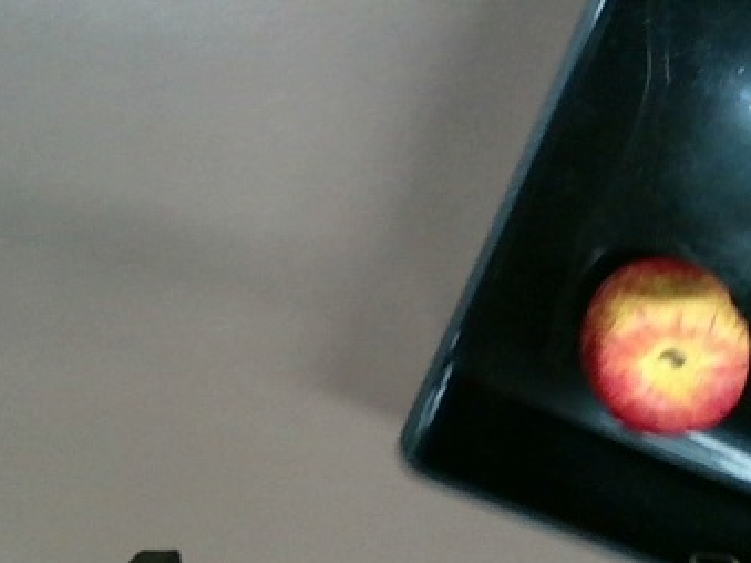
[request] Where should a highlight box go to cover the apple, right or left?
[reply] right
[request] To keep the apple in view, which half of the photo should you cover, the left or right?
[reply] left
